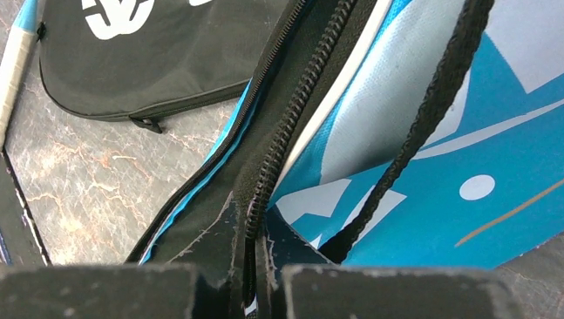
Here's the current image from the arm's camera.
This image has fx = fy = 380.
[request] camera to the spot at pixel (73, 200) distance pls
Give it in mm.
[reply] It's about 399 mm away.
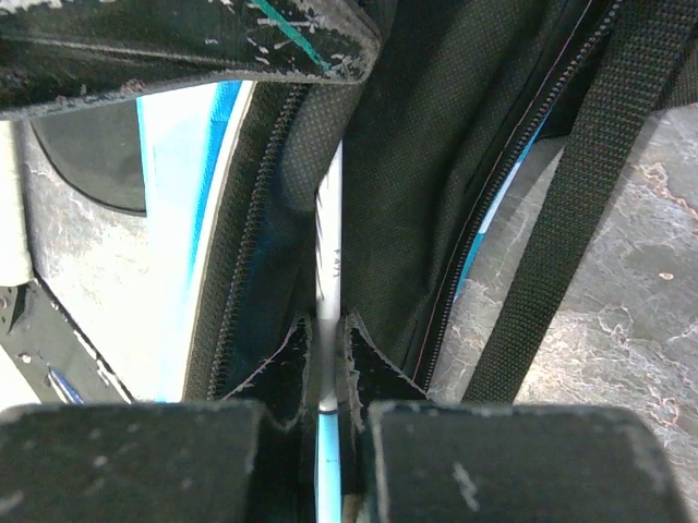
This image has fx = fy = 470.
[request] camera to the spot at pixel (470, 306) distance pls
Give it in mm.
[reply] It's about 195 mm away.
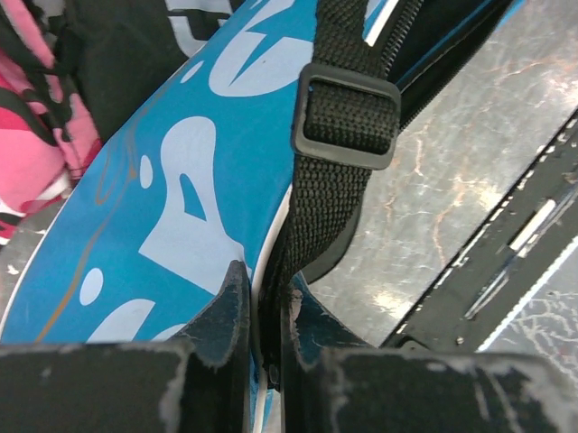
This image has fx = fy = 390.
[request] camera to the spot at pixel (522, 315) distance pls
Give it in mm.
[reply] It's about 503 mm away.
